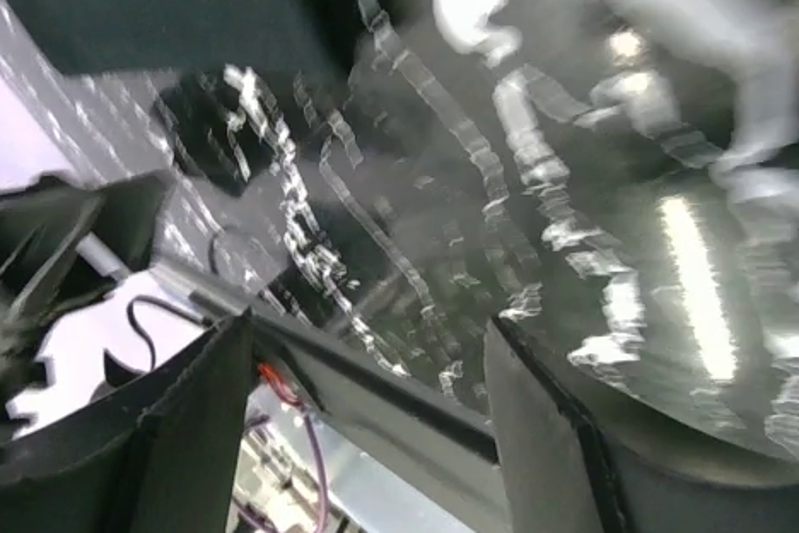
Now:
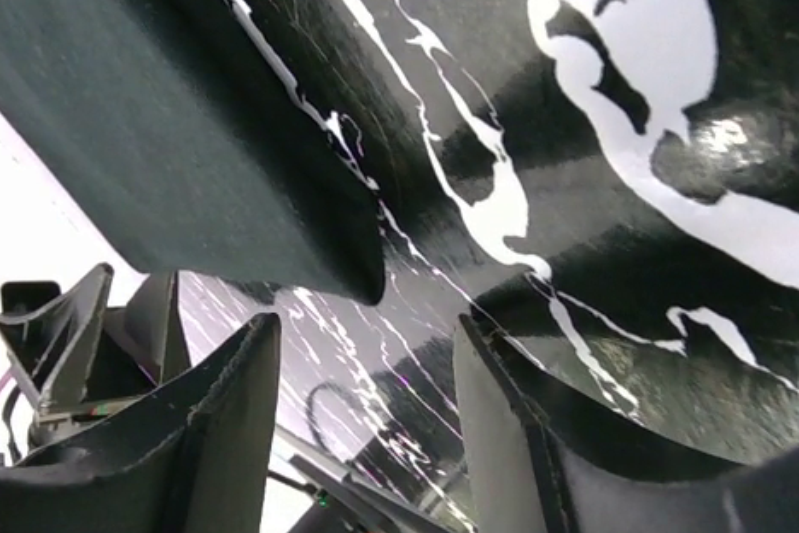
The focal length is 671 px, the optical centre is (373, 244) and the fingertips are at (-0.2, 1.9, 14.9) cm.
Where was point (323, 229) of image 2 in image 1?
[309, 9]
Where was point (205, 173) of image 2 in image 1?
out of view
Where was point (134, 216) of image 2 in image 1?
[72, 0]
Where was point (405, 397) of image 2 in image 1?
[334, 204]
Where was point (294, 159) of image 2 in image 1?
out of view
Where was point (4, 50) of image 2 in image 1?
out of view
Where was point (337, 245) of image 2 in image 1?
[319, 26]
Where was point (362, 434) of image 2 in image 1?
[278, 258]
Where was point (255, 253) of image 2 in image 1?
[225, 34]
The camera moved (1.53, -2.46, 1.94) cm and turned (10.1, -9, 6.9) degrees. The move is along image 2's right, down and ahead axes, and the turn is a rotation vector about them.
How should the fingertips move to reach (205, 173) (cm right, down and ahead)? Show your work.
Same point in image 1: out of view, so can't triangulate
Estimated depth ≈ 16.9 cm
Right of the camera = (x - centre x) * depth / focal length = (205 - 373) * 16.9 / 671 = -4.2 cm
Down from the camera = (y - centre y) * depth / focal length = (173 - 244) * 16.9 / 671 = -1.8 cm
From the fingertips = (right, down, depth) - fingertips = (-4.2, -1.8, 16.9) - (-0.2, 1.9, 14.9) = (-4.0, -3.7, 2.0) cm
Between the fingers? no
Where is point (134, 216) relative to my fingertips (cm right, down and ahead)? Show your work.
Same point in image 1: (72, 0)
Lens distortion: small
Corrected for the turn = (72, 0) rotated by (-10.1, 9, -6.9) degrees = (183, 164)
Shift in y = 164 - 216 = -52 px
Pixels from centre = 164 - 244 = -80 px
Depth = (focal length * move down - pixels from centre * move ahead) / shift = (671 * (-2.46) - (-80) * 1.94) / (-52) = (-1650.66 - (-155.2)) / (-52) = -1495.46 / (-52) = 28.8 cm
Right of the camera = (x - centre x) * depth / focal length = (134 - 373) * 28.8 / 671 = -10.3 cm
Down from the camera = (y - centre y) * depth / focal length = (216 - 244) * 28.8 / 671 = -1.2 cm
From the fingertips = (right, down, depth) - fingertips = (-10.3, -1.2, 28.8) - (-0.2, 1.9, 14.9) = (-10.1, -3.1, 13.9) cm
Between the fingers? no
